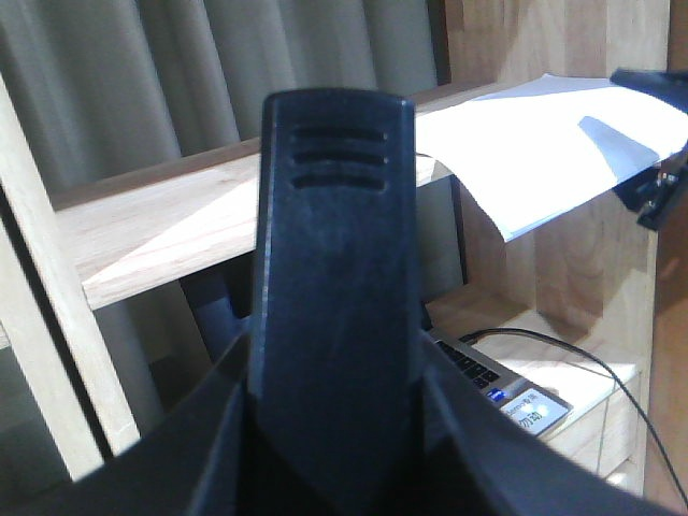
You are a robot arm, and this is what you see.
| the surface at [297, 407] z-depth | 9 centimetres |
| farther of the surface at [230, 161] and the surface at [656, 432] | the surface at [656, 432] |
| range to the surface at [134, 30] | 65 centimetres |
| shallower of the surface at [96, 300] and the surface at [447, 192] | the surface at [96, 300] |
